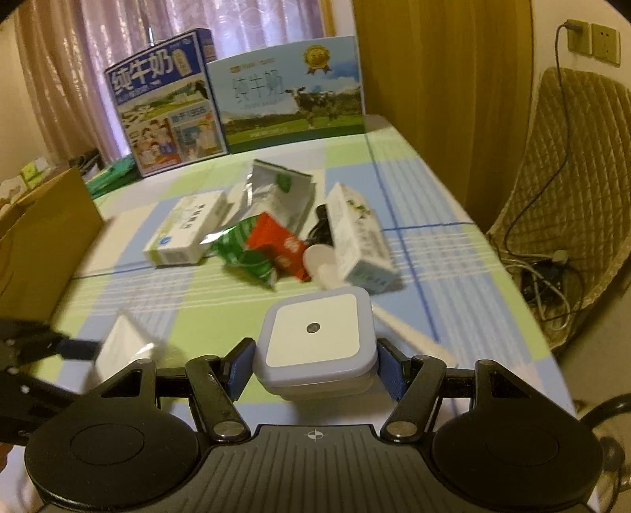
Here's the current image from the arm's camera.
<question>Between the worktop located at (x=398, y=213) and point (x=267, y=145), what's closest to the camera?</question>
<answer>The worktop located at (x=398, y=213) is closer to the camera.</answer>
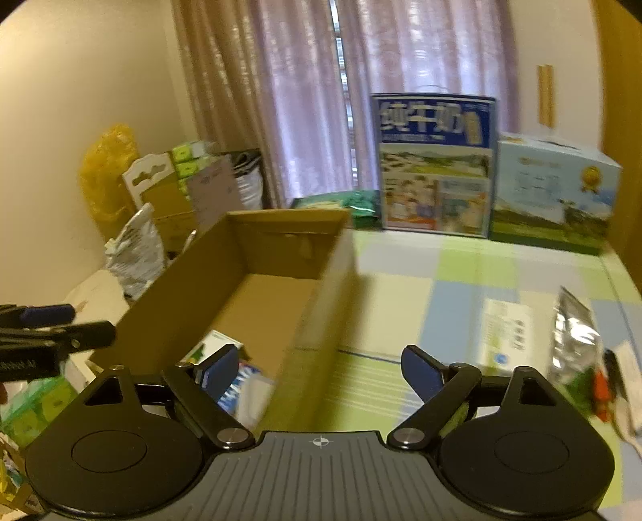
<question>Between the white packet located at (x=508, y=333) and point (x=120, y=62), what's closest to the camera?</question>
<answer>The white packet located at (x=508, y=333) is closer to the camera.</answer>
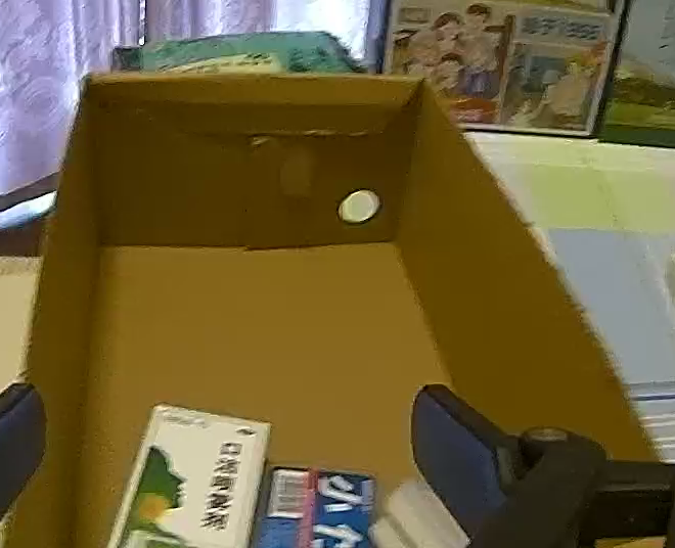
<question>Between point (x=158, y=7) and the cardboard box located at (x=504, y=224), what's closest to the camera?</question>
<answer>The cardboard box located at (x=504, y=224) is closer to the camera.</answer>
